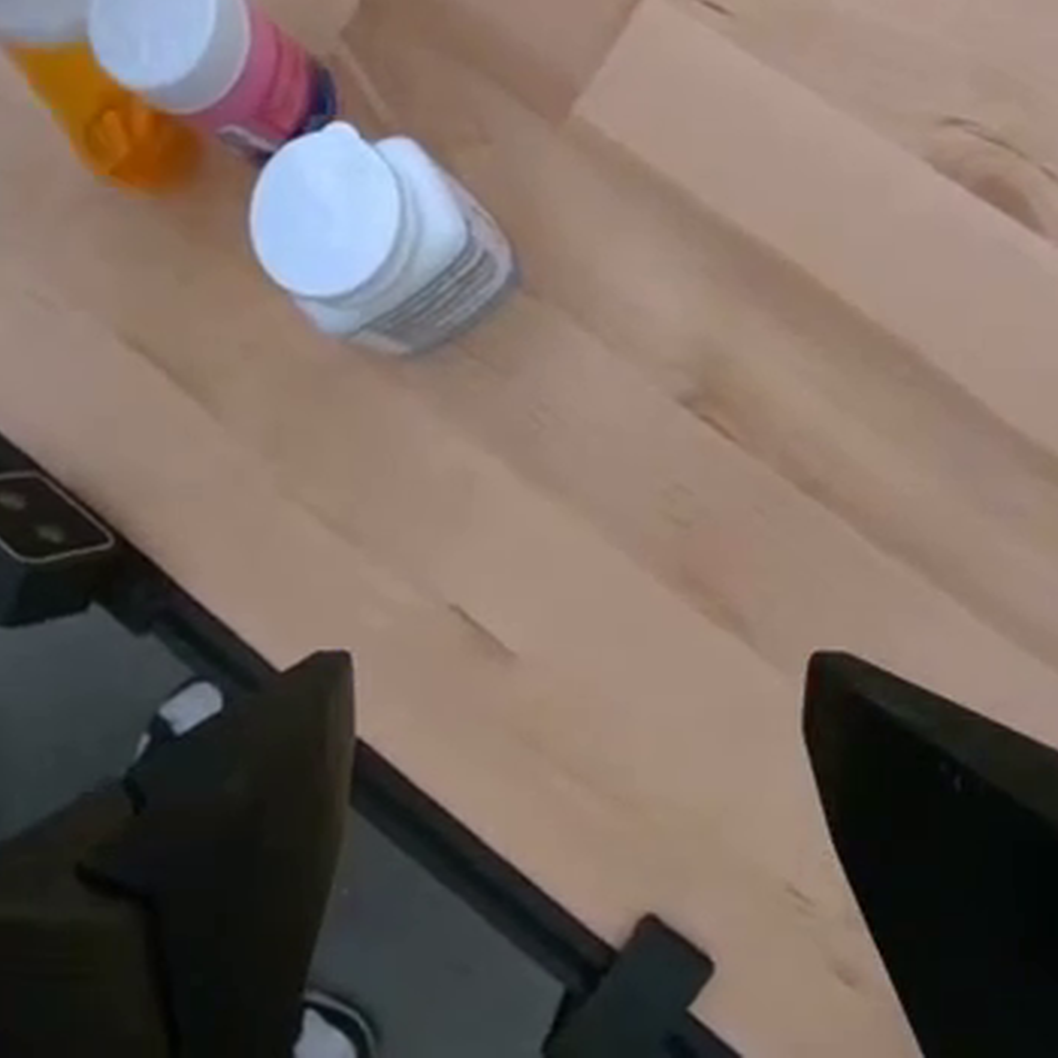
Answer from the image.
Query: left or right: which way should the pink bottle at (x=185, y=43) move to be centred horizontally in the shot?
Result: right
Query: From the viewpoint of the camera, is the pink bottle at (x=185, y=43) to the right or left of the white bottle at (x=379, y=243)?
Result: left
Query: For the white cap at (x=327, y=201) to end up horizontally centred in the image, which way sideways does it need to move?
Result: right
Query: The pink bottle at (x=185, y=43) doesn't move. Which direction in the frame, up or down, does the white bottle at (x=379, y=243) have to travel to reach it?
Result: up
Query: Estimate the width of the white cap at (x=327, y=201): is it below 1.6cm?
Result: no
